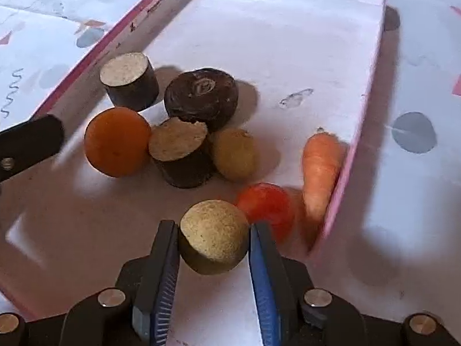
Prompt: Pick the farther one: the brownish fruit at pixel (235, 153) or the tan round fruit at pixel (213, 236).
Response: the brownish fruit

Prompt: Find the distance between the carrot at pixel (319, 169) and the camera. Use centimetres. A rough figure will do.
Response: 17 cm

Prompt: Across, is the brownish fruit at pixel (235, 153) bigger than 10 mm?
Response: yes

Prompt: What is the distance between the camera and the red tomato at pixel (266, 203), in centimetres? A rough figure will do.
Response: 16 cm

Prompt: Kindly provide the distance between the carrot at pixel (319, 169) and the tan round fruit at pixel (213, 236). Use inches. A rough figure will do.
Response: 3 in

